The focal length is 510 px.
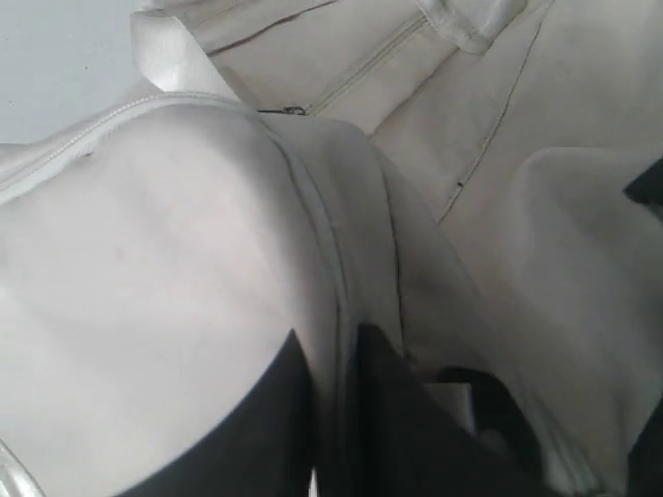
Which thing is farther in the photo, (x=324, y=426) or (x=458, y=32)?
(x=458, y=32)

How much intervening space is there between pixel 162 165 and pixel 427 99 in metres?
0.226

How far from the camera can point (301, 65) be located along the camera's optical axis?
1.083ft

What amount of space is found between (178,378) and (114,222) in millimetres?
50

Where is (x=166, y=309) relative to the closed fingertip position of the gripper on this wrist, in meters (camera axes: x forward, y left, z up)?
(0.028, 0.049, 0.008)

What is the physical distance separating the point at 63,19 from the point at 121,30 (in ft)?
0.133

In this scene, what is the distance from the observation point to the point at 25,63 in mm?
356

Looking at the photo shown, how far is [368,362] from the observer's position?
0.318 ft

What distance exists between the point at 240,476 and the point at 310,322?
4.8cm

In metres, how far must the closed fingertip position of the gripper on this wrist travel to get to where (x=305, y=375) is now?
0.027

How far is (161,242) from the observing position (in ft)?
0.476

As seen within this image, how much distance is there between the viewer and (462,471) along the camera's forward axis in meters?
0.064

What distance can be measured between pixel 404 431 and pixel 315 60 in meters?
0.293

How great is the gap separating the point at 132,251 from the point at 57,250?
35mm

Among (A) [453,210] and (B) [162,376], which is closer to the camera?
(B) [162,376]

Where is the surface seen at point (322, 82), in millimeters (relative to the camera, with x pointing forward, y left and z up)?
(326, 4, 91)

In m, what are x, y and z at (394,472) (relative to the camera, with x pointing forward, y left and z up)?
(0.065, -0.008, -0.031)

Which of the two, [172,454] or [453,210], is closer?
[172,454]

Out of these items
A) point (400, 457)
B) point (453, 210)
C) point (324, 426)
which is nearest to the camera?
point (400, 457)

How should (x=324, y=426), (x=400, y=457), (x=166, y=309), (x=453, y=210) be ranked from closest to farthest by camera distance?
(x=400, y=457) < (x=324, y=426) < (x=166, y=309) < (x=453, y=210)

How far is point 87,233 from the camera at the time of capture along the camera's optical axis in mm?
161

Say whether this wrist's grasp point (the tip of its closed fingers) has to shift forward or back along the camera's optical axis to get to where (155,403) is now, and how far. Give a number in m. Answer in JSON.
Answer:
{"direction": "forward", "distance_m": 0.036}

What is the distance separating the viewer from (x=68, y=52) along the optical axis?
1.193 feet

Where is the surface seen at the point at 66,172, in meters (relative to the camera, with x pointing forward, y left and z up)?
(0.164, 0.084, 0.017)

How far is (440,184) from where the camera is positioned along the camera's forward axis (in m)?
0.296

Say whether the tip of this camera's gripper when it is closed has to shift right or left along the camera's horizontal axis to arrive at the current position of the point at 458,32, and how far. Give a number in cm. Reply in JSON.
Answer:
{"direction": "right", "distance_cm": 8.4}

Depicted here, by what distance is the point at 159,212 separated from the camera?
0.472ft
